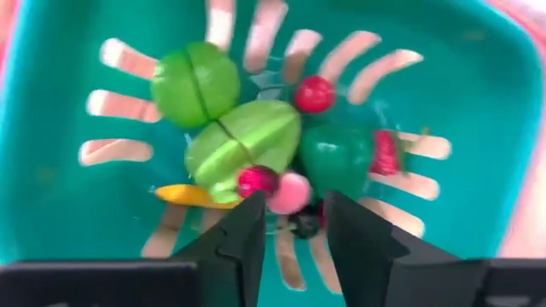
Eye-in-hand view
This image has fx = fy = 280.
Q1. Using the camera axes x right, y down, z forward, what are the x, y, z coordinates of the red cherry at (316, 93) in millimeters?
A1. (27, -41, 179)

